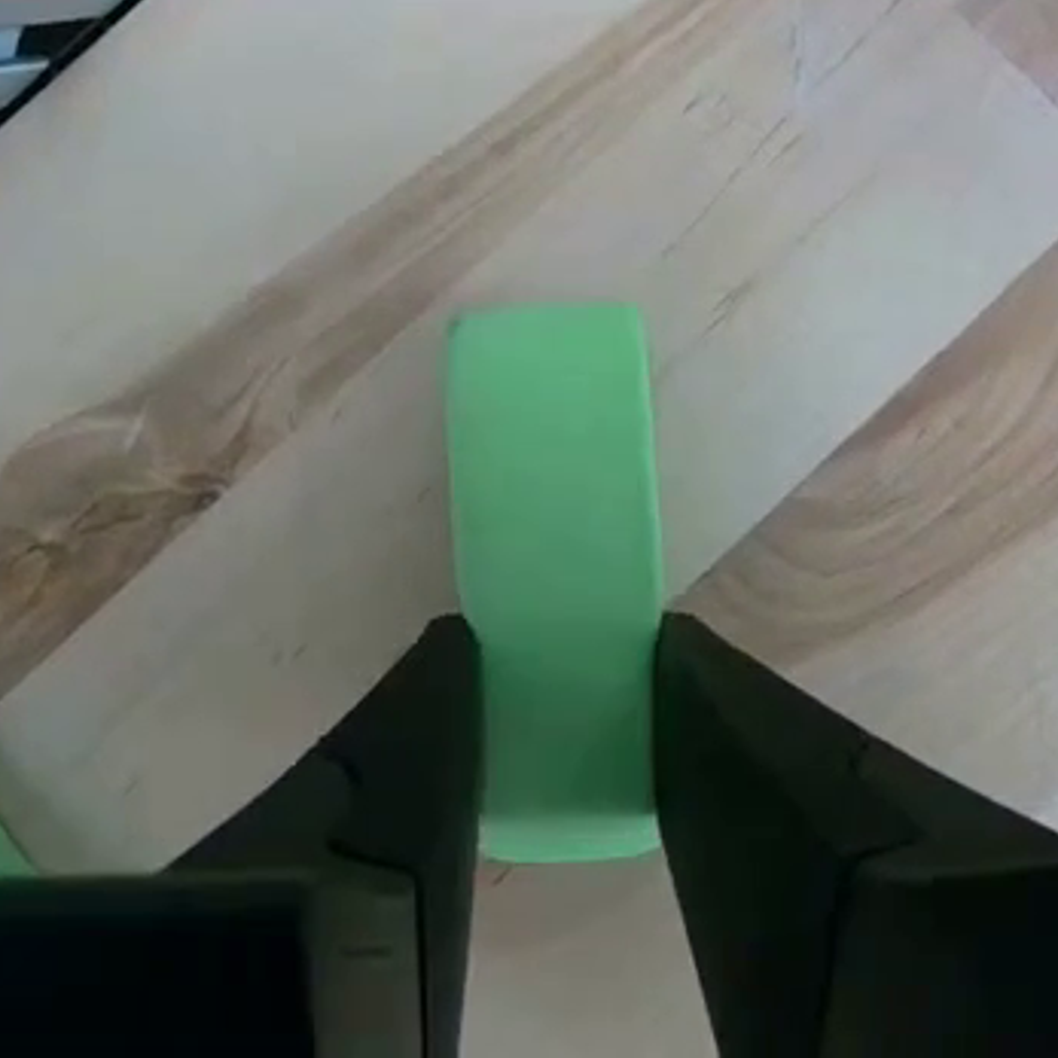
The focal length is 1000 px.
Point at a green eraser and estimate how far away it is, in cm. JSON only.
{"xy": [547, 397], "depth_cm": 10.0}
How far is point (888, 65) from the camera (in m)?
0.11
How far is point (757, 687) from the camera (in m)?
0.09
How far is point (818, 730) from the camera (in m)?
0.08
